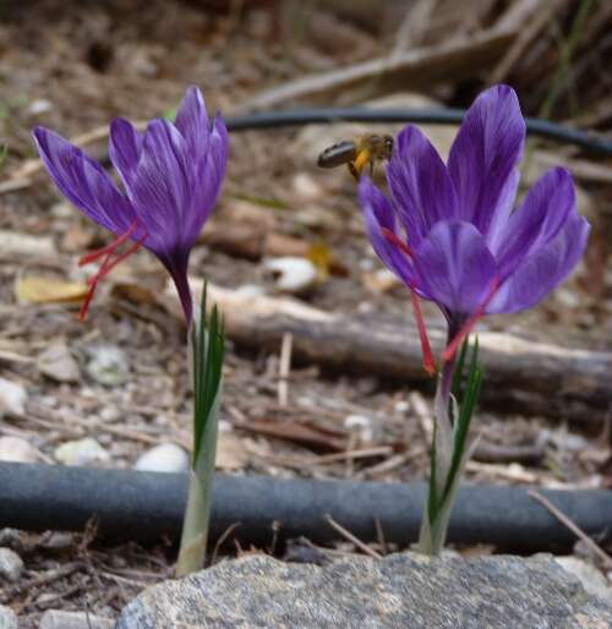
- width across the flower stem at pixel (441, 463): 0.004 metres.
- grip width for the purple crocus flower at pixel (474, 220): 0.040 metres.
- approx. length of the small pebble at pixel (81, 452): 0.014 metres.
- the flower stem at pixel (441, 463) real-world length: 0.048 metres.
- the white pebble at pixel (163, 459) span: 0.014 metres.
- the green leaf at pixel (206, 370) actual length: 0.037 metres.
